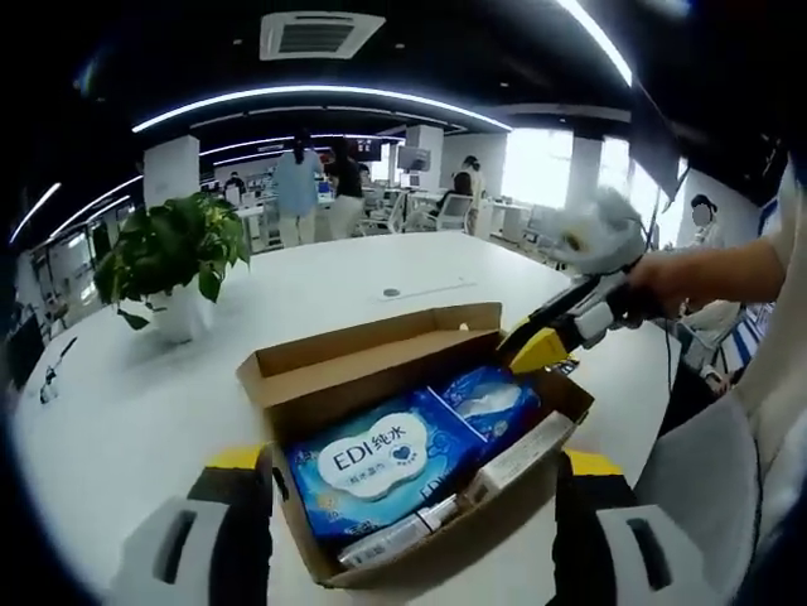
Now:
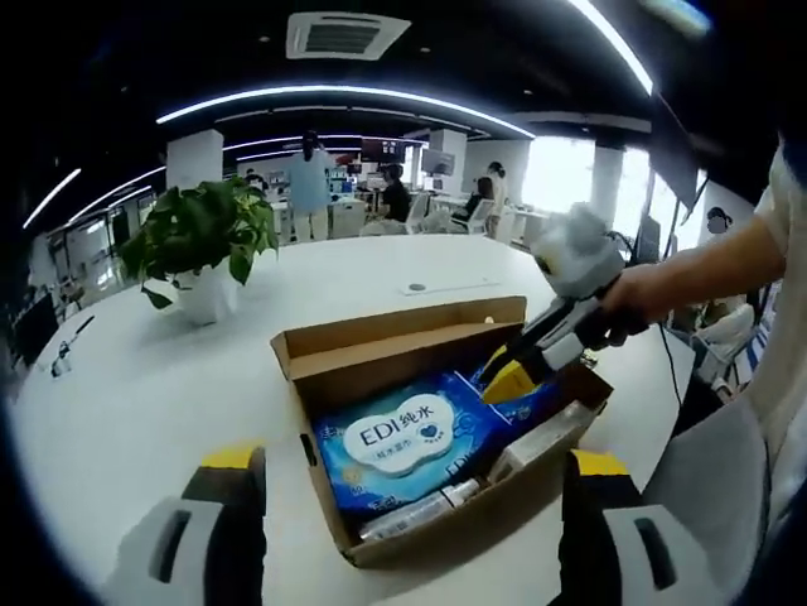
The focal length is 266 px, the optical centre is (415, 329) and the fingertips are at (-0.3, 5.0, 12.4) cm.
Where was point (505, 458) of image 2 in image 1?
[479, 479]
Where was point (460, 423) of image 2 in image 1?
[434, 442]
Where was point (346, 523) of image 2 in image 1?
[323, 549]
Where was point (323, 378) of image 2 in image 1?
[294, 403]
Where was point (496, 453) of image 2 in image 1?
[471, 473]
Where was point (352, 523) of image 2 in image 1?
[330, 548]
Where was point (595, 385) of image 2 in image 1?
[576, 395]
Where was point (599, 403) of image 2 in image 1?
[580, 413]
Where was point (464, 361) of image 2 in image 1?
[437, 376]
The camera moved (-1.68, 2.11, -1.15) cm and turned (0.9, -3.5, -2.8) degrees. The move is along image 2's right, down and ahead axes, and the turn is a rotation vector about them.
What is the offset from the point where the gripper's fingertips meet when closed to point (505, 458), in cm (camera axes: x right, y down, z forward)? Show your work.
Match in image 1: (479, 479)
Lens distortion: too large to triangulate
Estimated depth ≈ 20.1 cm
Right of the camera ≈ 7.7 cm
Down from the camera ≈ 11.1 cm
From the fingertips = (right, down, depth) - fingertips = (7.7, 11.1, 20.1) - (-0.3, 5.0, 12.4) = (8.0, 6.1, 7.7) cm
Would the fingertips close on that exact spot? no
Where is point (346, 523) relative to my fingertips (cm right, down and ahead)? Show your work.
Match in image 1: (323, 549)
Lens distortion: too large to triangulate
Estimated depth ≈ 16.3 cm
Right of the camera ≈ -5.5 cm
Down from the camera ≈ 15.1 cm
From the fingertips = (right, down, depth) - fingertips = (-5.5, 15.1, 16.3) - (-0.3, 5.0, 12.4) = (-5.2, 10.1, 3.9) cm
Would the fingertips close on that exact spot? no
